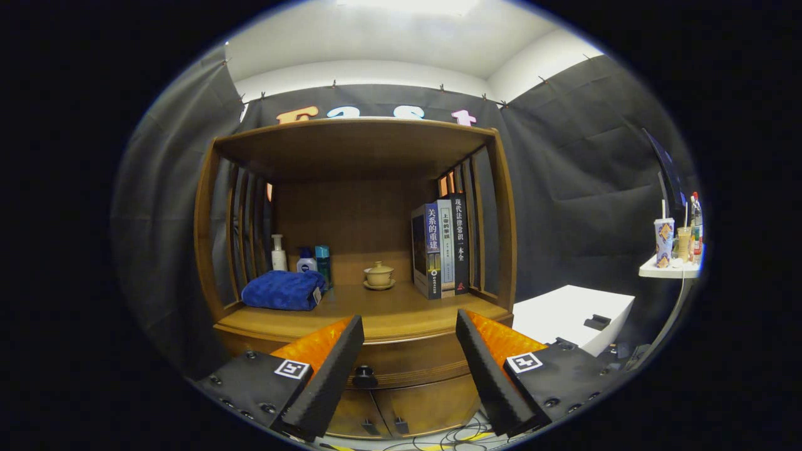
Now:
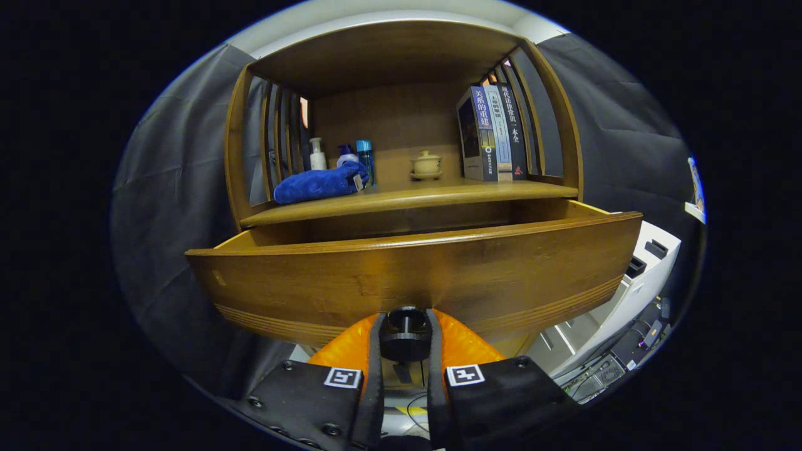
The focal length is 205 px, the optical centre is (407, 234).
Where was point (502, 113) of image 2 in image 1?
[451, 233]
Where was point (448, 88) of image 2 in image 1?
[407, 186]
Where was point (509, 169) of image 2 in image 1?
[452, 287]
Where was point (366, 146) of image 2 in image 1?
[324, 253]
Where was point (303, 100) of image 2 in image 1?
[268, 185]
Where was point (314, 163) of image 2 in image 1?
[276, 261]
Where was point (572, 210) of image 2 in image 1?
hidden
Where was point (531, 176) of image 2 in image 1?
[471, 291]
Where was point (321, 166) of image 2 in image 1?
[282, 266]
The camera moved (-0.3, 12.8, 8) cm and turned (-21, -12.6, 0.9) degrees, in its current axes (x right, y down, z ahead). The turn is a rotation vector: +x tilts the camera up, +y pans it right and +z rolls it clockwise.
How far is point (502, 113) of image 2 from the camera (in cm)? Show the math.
Match in image 1: (451, 233)
Lens distortion: too large to triangulate
Estimated depth ~ 33.5 cm
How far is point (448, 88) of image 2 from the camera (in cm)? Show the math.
Match in image 1: (407, 186)
Lens distortion: too large to triangulate
Estimated depth ~ 49.3 cm
